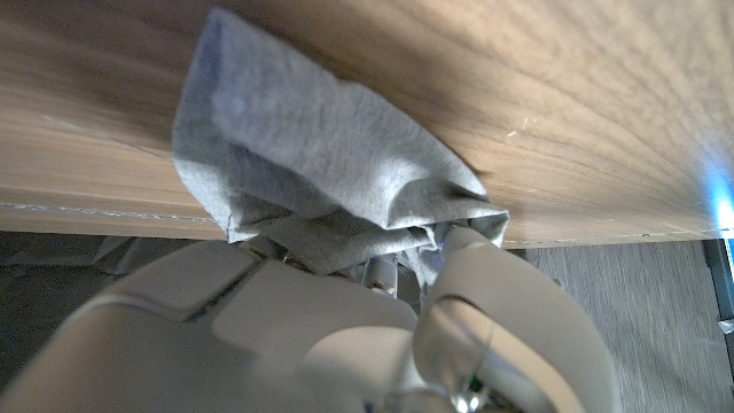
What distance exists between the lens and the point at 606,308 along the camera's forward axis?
1.576m

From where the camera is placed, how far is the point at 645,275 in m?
1.465

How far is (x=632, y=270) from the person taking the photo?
1.507 m

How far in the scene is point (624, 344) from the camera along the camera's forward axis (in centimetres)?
150.0
